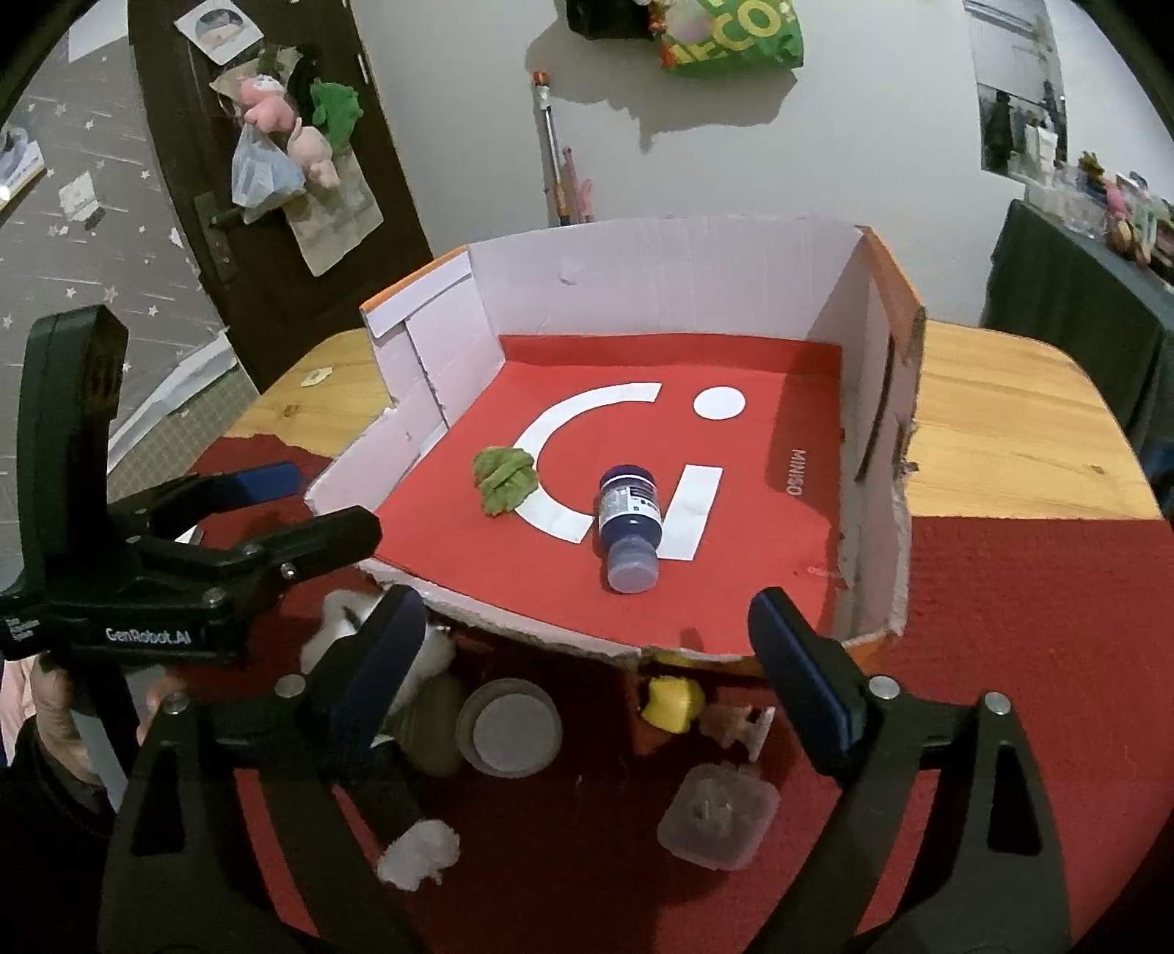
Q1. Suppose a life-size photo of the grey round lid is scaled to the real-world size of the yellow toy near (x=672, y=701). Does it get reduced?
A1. Yes

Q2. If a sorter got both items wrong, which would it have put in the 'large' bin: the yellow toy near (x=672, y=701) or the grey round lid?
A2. The yellow toy

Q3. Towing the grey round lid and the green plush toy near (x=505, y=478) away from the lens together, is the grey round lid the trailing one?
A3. Yes

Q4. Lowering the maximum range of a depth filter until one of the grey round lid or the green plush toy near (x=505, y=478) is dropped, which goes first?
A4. The green plush toy

